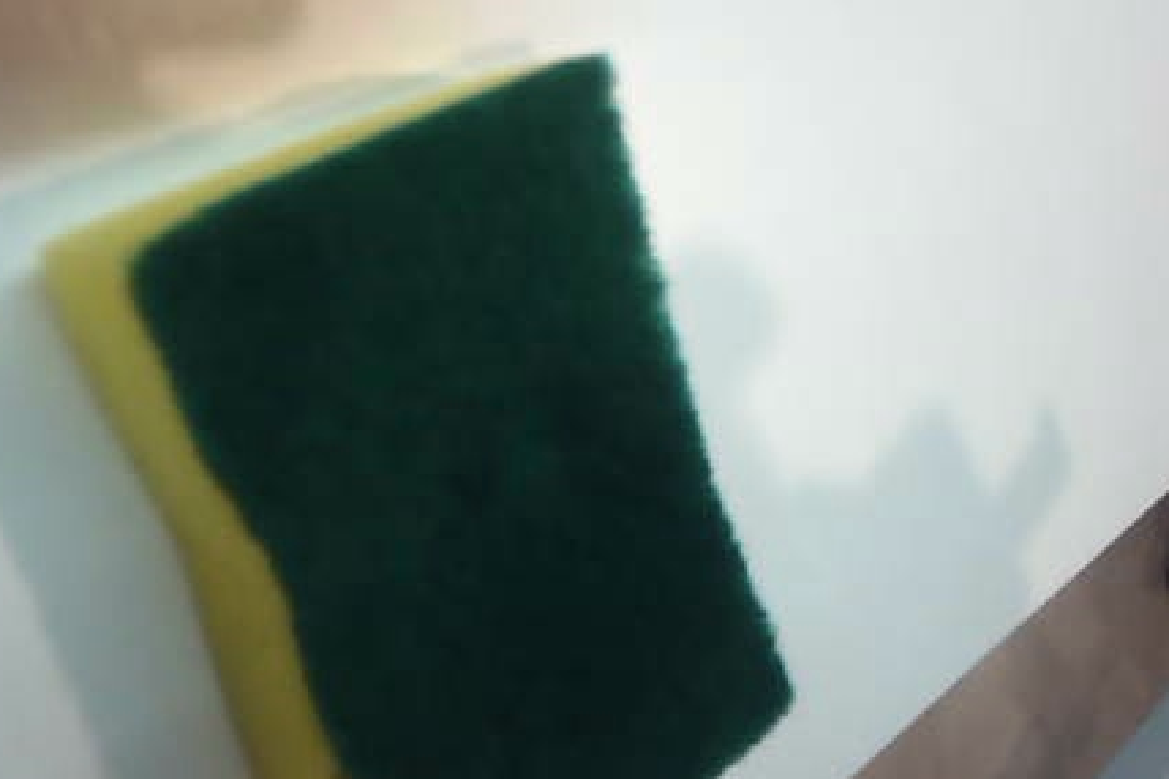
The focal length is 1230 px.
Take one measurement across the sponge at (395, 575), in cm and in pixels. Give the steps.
True span: about 7.0 cm
Edge pixels: (211, 648), (703, 455)
Apparent span = sqrt((703 - 211)^2 + (648 - 455)^2) = 529 px
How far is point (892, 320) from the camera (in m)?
0.249
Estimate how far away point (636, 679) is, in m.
0.167
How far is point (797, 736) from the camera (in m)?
0.235
